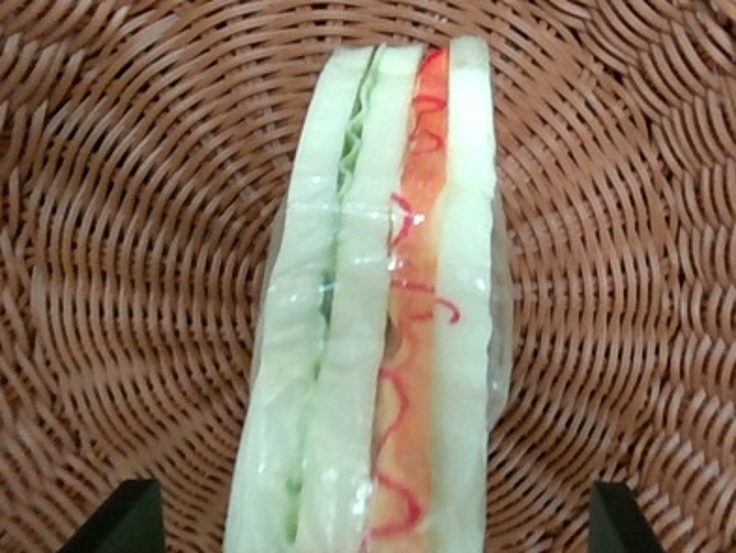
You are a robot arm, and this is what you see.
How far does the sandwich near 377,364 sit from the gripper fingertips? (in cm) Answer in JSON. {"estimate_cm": 3.6}
